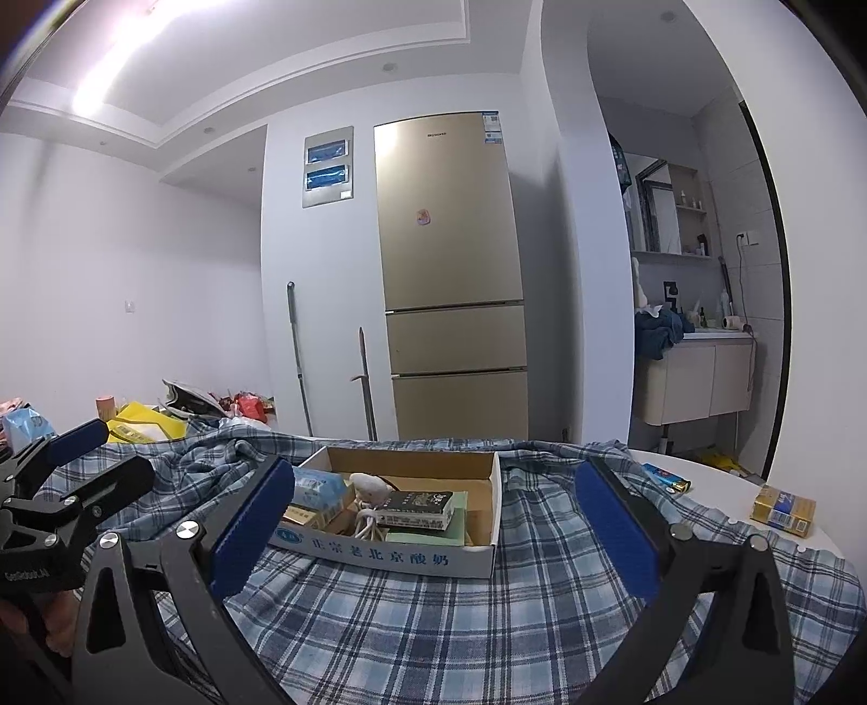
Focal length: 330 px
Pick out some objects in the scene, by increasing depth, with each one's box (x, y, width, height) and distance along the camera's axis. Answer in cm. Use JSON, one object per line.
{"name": "green book", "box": [385, 491, 83, 55], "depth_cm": 26.4}
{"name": "black small box", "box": [377, 491, 77, 39], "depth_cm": 26.9}
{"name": "gold small box", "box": [283, 484, 71, 46], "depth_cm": 27.4}
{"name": "blue tissue pack", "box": [292, 467, 55, 44], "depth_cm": 28.2}
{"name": "white cable", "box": [354, 507, 23, 33], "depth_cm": 30.7}
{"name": "blue battery pack", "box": [643, 463, 48, 32], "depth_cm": 30.9}
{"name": "white cardboard box", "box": [269, 447, 232, 132], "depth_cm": 41.3}
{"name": "white bathroom cabinet", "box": [633, 330, 122, 96], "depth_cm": 117.2}
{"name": "gold refrigerator", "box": [375, 113, 153, 326], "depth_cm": 122.3}
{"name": "bathroom mirror", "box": [623, 153, 88, 104], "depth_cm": 144.0}

